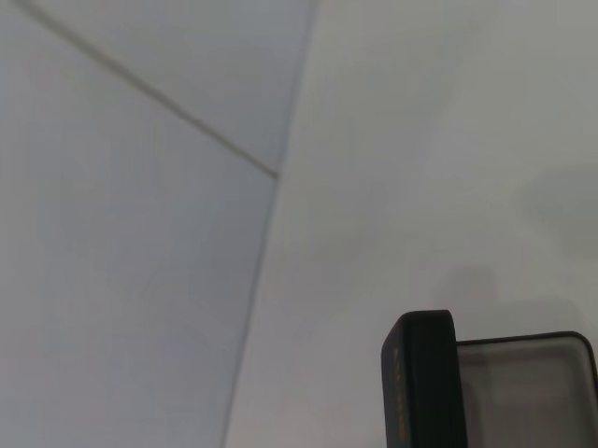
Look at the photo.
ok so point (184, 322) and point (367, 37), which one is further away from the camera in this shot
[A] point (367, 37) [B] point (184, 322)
[A]

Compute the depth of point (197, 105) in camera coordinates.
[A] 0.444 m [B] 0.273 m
[A]

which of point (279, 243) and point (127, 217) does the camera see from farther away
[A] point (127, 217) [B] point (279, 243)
[B]

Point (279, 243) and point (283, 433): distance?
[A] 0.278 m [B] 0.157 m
[B]

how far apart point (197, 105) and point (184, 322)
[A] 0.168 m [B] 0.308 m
[A]

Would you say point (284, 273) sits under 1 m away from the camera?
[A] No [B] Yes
[B]

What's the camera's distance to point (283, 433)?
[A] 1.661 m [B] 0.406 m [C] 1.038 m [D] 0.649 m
[B]

